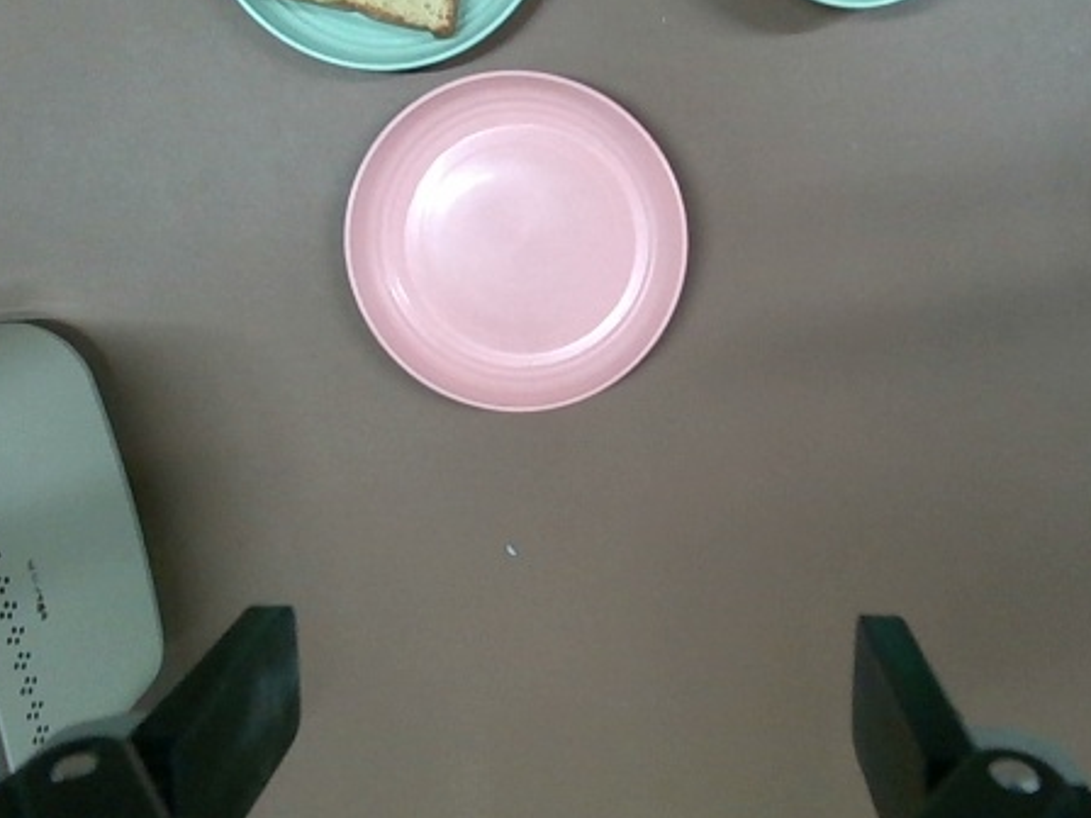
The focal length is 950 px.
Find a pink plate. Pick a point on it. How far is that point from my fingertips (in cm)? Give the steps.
Where the fingertips would meet: pixel (579, 663), depth ~ 16.4 cm
Pink plate: pixel (515, 225), depth ~ 57.0 cm
Ahead = object depth - fingertip depth = 57.0 - 16.4 = 40.6 cm
Right of the fingertips ~ -6.4 cm
Down from the fingertips ~ -11.2 cm
Total distance = sqrt(ahead**2 + right**2 + down**2) = sqrt(40.6**2 + (-6.4)**2 + (-11.2)**2) = 42.6 cm
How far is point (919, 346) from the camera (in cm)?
59.6
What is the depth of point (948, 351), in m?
0.597
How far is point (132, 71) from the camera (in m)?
0.547
